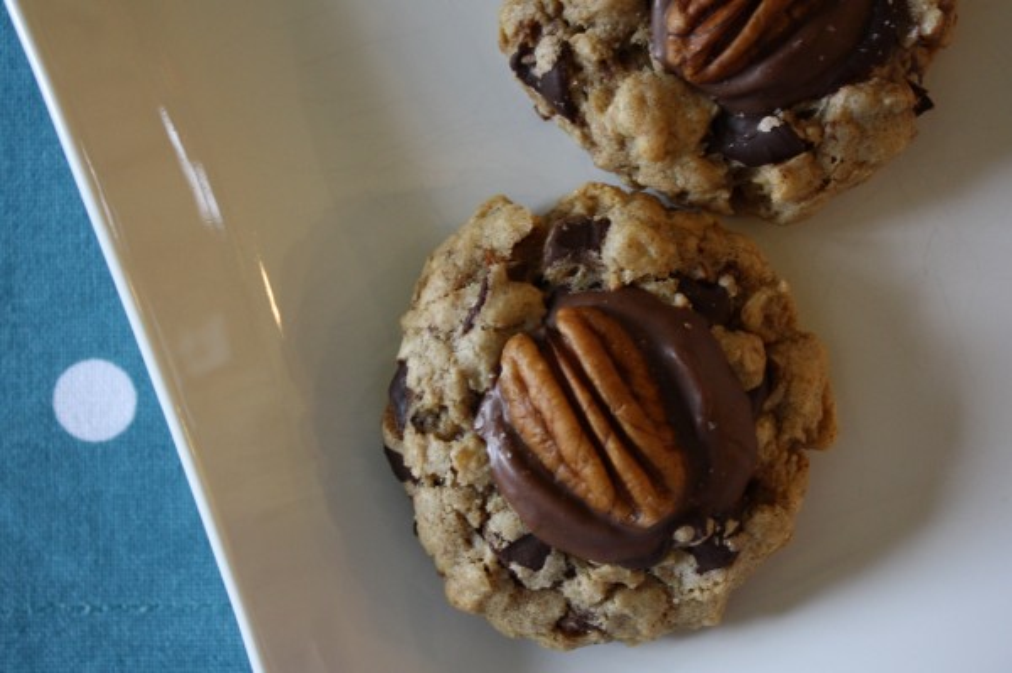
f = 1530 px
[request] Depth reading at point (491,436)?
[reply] 23.7 centimeters
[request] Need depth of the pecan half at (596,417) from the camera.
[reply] 22.6 centimeters
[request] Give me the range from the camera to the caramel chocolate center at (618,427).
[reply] 22.8 centimeters
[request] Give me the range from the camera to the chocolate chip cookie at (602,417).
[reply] 22.7 centimeters
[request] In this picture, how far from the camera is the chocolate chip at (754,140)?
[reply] 24.1 centimeters
